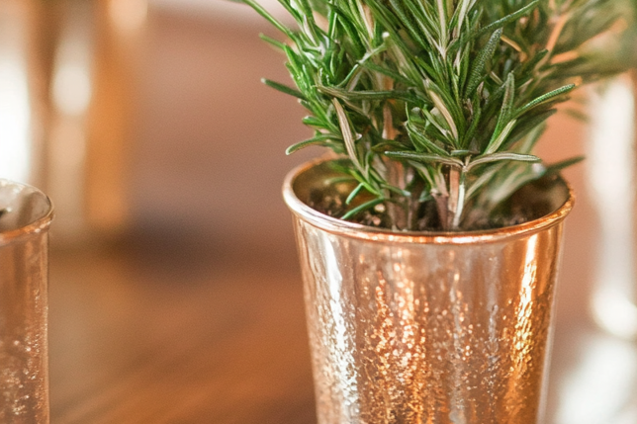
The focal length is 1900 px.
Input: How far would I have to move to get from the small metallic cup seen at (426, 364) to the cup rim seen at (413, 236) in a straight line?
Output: 0.031 m.
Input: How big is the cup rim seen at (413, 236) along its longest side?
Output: 0.064 m.
